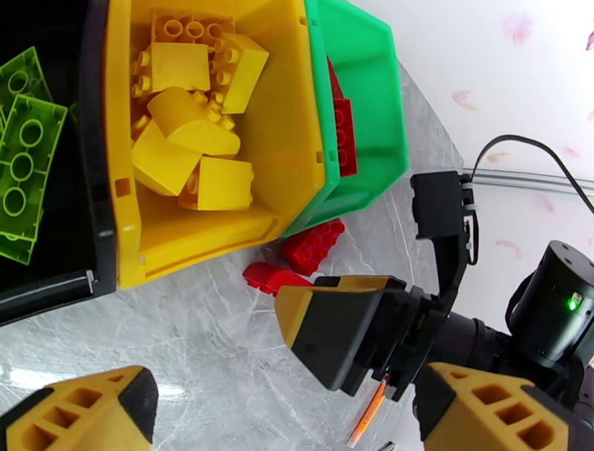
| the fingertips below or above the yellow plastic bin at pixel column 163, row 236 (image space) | below |
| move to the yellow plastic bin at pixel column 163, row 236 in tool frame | left 0.071 m; up 0.007 m; forward 0.086 m |
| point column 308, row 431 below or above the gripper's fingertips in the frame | below |
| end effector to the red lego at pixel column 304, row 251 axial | 0.171 m |
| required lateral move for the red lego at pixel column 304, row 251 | right |
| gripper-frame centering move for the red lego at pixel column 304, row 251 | right 0.012 m; down 0.052 m |
